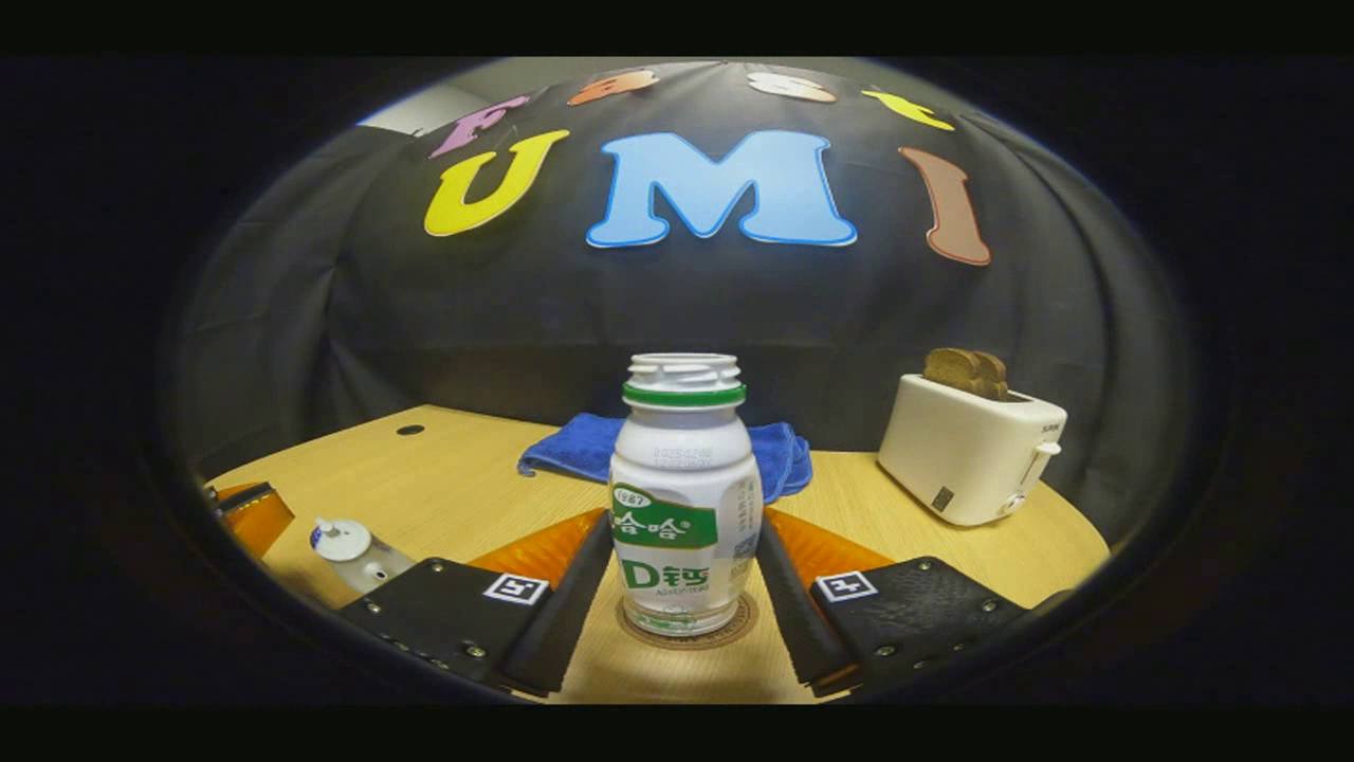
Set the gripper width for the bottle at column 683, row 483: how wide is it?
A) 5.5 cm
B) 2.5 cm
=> A)
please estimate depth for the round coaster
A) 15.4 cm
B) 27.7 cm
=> A)
